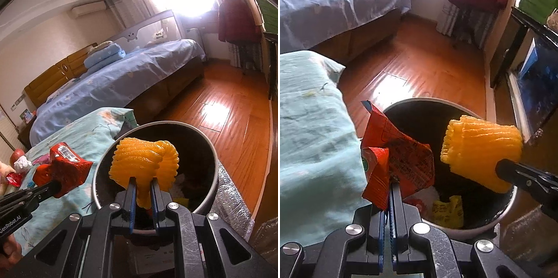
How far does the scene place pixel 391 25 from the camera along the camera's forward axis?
1408 mm

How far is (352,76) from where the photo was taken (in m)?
1.077

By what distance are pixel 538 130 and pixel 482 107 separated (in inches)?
30.39

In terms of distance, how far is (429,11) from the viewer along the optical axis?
6.836ft

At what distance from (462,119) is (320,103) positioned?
0.155m

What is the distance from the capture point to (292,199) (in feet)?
0.423

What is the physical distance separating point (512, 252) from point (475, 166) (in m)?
0.414

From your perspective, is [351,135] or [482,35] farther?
[482,35]

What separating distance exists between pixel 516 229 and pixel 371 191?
54.8cm

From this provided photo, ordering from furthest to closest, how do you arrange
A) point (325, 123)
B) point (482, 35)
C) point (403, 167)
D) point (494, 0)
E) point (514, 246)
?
1. point (482, 35)
2. point (494, 0)
3. point (514, 246)
4. point (325, 123)
5. point (403, 167)

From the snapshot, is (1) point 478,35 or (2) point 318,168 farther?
(1) point 478,35

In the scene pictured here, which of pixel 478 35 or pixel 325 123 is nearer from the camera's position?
pixel 325 123

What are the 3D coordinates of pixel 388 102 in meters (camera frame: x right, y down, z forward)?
(-0.155, -0.186, 1.015)

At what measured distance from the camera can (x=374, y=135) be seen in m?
0.116

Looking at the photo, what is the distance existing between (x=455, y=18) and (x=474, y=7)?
0.313 m

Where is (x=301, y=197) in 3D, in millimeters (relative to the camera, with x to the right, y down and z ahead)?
(-88, 46, 133)

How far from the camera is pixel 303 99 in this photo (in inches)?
8.01

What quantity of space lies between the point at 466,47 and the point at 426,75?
962 mm

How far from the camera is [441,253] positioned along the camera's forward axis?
0.065 m

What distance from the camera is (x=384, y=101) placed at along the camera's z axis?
101.1cm

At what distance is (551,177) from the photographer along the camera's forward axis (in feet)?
0.532

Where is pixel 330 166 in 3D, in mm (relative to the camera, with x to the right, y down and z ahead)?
(-72, 23, 154)

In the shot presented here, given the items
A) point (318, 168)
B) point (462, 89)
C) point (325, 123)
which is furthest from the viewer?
point (462, 89)
